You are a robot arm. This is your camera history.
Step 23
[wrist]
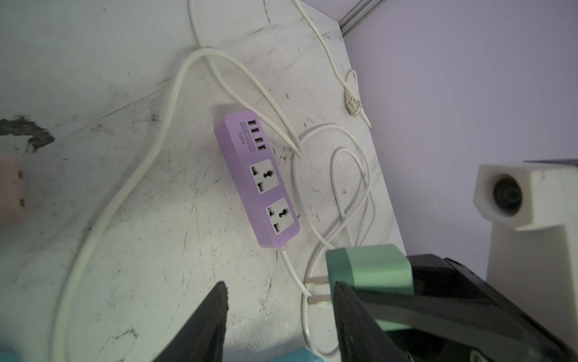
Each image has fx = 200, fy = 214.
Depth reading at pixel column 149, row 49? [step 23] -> 223 mm
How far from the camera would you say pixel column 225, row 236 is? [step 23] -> 234 mm
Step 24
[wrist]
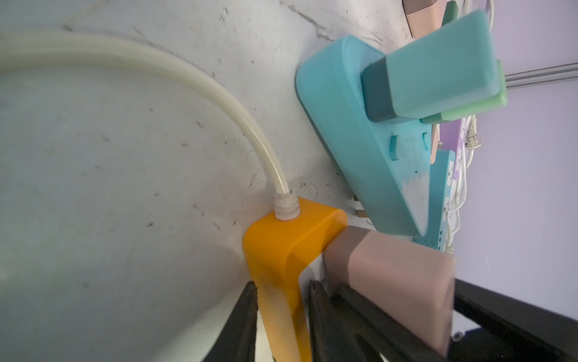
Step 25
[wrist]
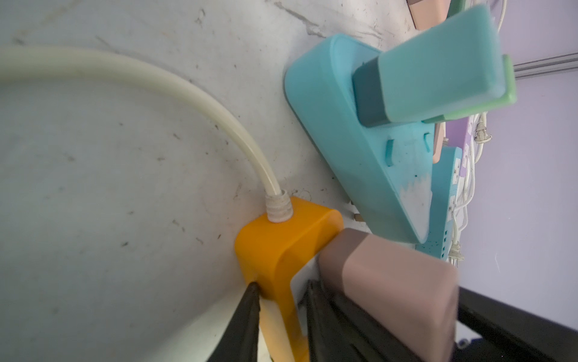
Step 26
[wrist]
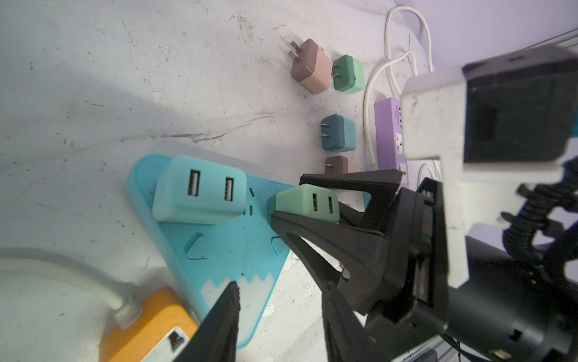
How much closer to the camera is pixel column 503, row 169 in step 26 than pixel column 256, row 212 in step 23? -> 169 mm
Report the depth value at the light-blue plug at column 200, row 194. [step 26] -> 110 mm
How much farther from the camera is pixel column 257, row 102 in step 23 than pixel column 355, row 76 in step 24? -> 211 mm
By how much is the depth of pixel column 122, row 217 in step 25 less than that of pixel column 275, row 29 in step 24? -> 33 mm
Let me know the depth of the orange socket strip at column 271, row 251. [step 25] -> 84 mm
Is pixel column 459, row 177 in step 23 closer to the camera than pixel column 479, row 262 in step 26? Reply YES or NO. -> NO
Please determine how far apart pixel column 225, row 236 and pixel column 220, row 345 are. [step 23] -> 156 mm
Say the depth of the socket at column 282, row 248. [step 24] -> 86 mm
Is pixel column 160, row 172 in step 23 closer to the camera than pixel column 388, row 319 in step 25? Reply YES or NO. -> NO
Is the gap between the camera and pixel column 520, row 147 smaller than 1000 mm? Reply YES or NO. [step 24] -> YES
